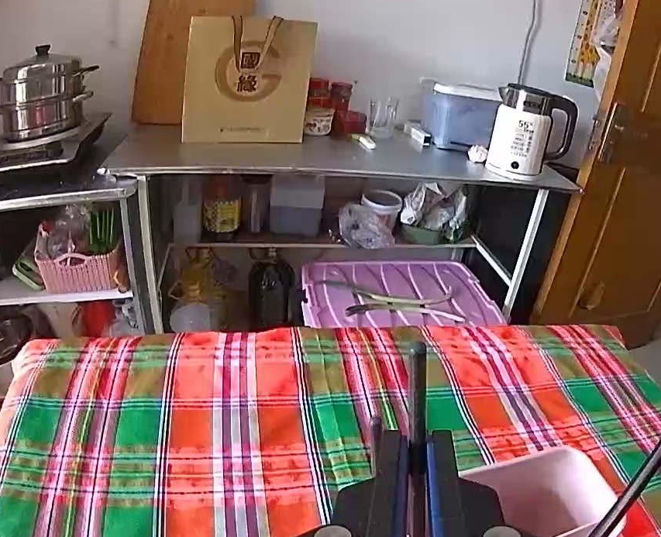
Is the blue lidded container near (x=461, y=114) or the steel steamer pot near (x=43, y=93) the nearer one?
The steel steamer pot
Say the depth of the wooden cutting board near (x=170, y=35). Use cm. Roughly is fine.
Around 118 centimetres
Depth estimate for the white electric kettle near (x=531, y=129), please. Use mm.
Around 1059 millimetres
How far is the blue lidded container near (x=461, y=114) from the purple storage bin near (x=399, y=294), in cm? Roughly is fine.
Around 54 centimetres
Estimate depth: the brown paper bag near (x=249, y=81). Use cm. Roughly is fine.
Around 108 centimetres
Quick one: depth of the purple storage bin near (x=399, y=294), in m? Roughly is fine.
Around 1.33 metres
